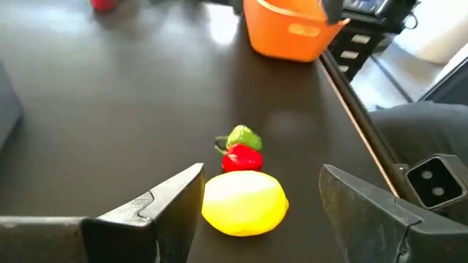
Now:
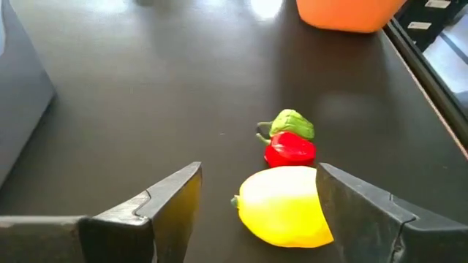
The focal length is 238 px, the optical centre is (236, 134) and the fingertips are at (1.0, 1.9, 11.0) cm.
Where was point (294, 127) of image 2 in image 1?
[246, 140]
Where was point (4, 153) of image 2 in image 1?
out of view
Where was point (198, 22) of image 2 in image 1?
[161, 48]
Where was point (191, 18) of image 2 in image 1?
[155, 44]
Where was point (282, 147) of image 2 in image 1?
[236, 156]
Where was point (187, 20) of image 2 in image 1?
[151, 46]
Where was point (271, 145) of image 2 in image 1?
[227, 155]
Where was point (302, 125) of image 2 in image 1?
[252, 138]
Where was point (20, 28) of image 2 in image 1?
out of view
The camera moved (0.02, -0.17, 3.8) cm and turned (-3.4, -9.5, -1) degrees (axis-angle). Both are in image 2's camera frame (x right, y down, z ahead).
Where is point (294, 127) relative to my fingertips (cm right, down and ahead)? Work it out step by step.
Same point in image 1: (246, 140)
Lens distortion: small
Without the rotation = (246, 140) rotated by (3.4, 9.5, 1) degrees = (286, 126)
Disparity in x = 286 - 294 = -8 px, too small to triangulate
Depth by eye: about 19.6 cm
Right of the camera = (x - centre x) * depth / focal length = (294 - 236) * 19.6 / 238 = 4.8 cm
Down from the camera = (y - centre y) * depth / focal length = (127 - 134) * 19.6 / 238 = -0.6 cm
Offset = (right, down, depth) - fingertips = (4.8, -0.6, 19.6) - (1.0, 1.9, 11.0) = (3.8, -2.5, 8.6) cm
Between the fingers? no
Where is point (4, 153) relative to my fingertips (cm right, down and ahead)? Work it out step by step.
Same point in image 1: out of view, so can't triangulate
Depth by eye: about 16.0 cm
Right of the camera: about -15.8 cm
Down from the camera: about 1.3 cm
Offset = (right, down, depth) - fingertips = (-15.8, 1.3, 16.0) - (1.0, 1.9, 11.0) = (-16.8, -0.6, 5.0) cm
Between the fingers? no
